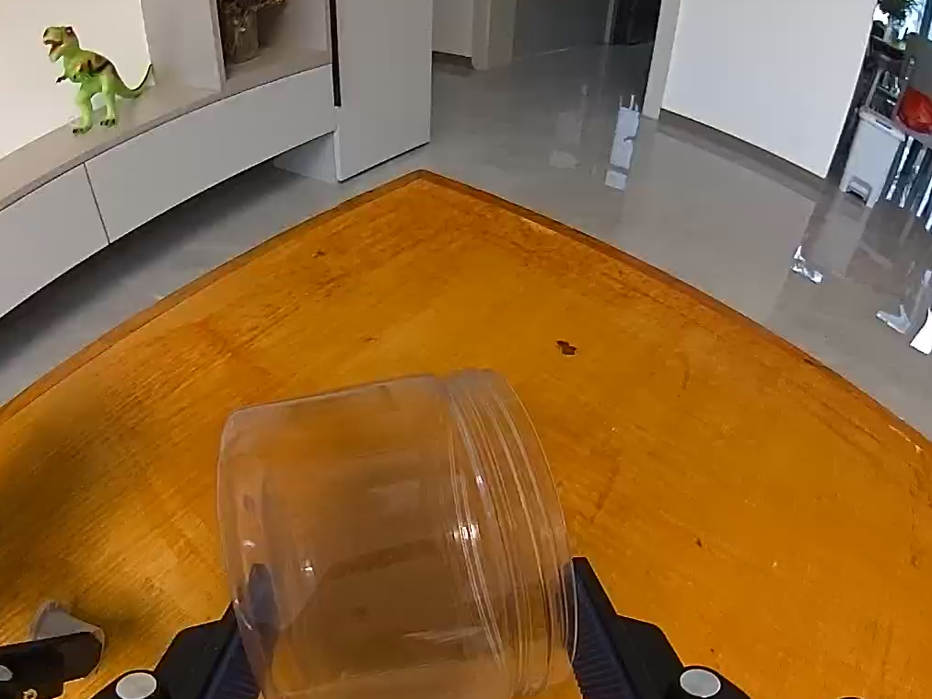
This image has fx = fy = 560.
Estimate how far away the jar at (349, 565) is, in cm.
11.3
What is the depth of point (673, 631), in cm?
21.1
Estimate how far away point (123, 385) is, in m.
0.302
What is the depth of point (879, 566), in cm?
22.3
